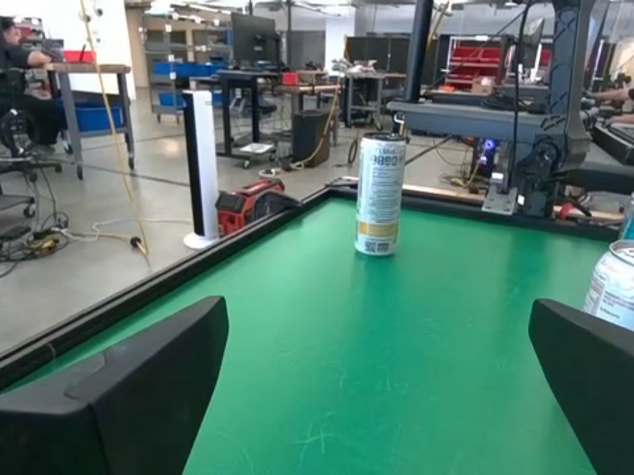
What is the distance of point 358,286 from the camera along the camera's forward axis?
1.605ft

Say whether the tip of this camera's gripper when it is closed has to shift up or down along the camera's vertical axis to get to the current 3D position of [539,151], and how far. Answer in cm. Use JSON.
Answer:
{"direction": "up", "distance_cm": 15.4}

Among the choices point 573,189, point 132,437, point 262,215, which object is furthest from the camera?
point 573,189

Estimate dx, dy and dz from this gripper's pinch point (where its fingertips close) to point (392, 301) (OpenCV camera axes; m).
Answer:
(0.066, 0.049, 0.349)

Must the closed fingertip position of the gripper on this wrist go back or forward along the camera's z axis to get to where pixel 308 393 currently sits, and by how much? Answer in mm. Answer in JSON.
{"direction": "forward", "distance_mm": 218}

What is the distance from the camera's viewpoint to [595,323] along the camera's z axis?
0.278ft

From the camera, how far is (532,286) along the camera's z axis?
1.629 ft

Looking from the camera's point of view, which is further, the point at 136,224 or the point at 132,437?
the point at 136,224

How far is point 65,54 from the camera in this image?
3.110 m

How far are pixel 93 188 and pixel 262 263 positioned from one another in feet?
10.795

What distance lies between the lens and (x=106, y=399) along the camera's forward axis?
6.2 cm

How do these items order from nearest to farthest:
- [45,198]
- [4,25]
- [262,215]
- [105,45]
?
[262,215] < [4,25] < [45,198] < [105,45]

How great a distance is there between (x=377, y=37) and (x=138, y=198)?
119.33 inches

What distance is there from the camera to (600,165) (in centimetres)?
90.0

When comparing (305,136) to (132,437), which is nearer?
(132,437)

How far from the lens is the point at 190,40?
4.877 metres

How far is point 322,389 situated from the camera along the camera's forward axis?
0.331 meters

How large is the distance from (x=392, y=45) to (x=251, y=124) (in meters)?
1.747

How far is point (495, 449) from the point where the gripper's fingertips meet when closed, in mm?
231

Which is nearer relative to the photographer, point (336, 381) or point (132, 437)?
point (132, 437)

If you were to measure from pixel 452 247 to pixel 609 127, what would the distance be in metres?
0.843

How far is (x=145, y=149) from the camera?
14.555 feet

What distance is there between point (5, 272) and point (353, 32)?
13.271 feet

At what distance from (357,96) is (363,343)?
4.940 meters

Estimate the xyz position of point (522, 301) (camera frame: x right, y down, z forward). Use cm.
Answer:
(22.9, 7.1, 46.2)

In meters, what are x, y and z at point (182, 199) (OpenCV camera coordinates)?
(-0.973, -0.273, 3.181)

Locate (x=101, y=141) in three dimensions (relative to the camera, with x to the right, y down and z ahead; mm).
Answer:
(-2135, -948, 4355)
